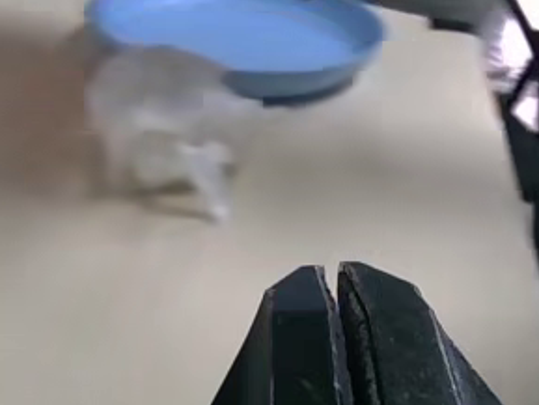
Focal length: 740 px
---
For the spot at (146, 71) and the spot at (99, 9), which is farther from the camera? the spot at (99, 9)
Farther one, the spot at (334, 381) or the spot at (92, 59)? the spot at (92, 59)
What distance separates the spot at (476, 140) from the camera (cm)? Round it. 42 centimeters
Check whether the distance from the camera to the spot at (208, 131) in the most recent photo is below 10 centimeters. no
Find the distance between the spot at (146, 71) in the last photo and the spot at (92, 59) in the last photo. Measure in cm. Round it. 14 centimeters
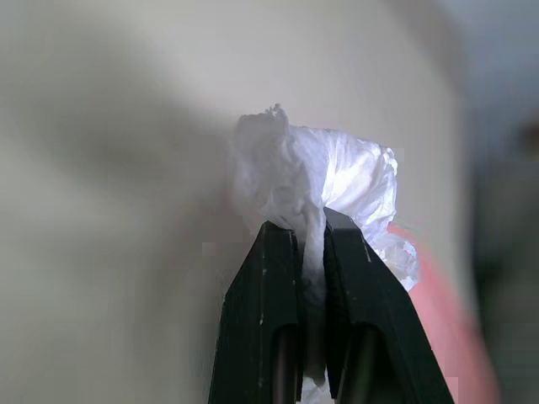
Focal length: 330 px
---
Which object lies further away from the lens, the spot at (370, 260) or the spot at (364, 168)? the spot at (364, 168)
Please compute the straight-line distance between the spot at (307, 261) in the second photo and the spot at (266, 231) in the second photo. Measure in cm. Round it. 1 centimeter
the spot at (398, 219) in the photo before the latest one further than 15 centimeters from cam yes
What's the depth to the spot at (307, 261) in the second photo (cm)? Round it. 7 centimeters
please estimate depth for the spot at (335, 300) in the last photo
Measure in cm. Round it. 6 centimeters
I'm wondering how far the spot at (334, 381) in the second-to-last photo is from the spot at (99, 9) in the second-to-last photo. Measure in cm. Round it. 44 centimeters
